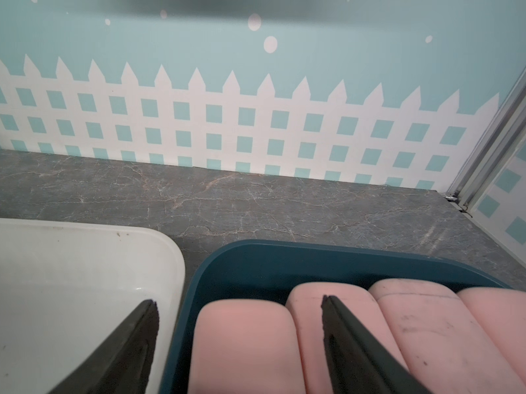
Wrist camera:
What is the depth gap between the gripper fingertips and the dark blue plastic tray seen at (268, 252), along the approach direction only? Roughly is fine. Roughly 8 cm.
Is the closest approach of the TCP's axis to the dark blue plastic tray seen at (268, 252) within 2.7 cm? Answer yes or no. No.
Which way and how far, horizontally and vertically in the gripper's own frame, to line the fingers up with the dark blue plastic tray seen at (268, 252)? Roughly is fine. Right by 2 cm and down by 4 cm.
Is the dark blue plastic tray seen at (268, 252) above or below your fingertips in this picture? Above.
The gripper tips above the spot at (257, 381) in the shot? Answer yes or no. Yes.
